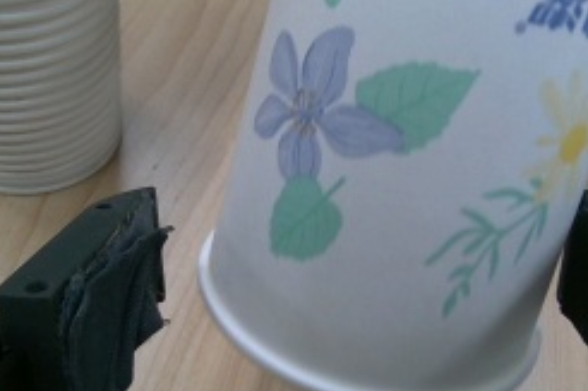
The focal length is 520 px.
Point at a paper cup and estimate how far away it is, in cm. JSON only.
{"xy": [452, 29], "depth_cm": 6.7}
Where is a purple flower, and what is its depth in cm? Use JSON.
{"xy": [301, 109], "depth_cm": 7.7}
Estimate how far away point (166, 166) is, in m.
0.220
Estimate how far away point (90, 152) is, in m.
0.197
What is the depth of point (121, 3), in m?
0.264
